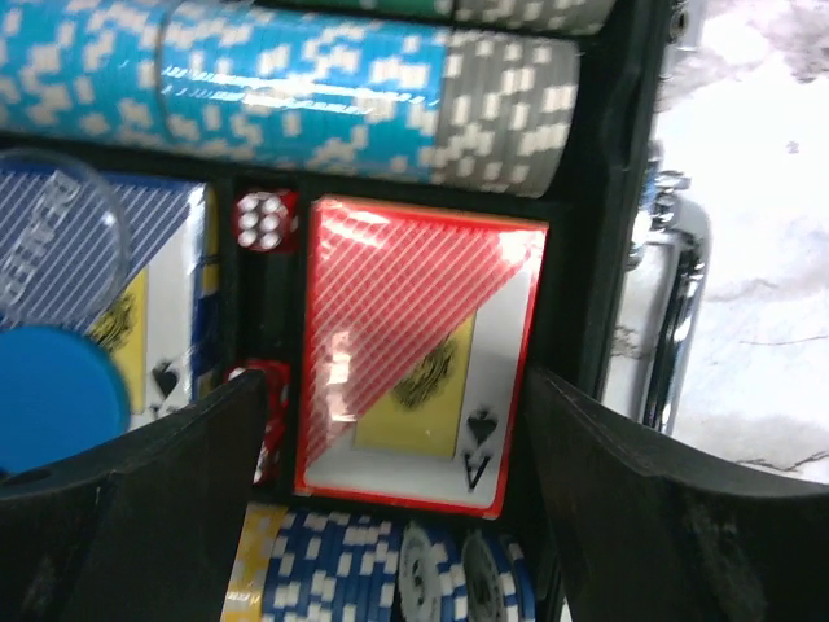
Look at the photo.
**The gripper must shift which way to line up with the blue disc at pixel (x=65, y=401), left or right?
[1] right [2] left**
2

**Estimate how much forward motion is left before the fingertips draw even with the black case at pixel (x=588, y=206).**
26 millimetres

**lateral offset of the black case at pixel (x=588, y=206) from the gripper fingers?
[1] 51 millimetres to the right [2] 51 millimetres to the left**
1

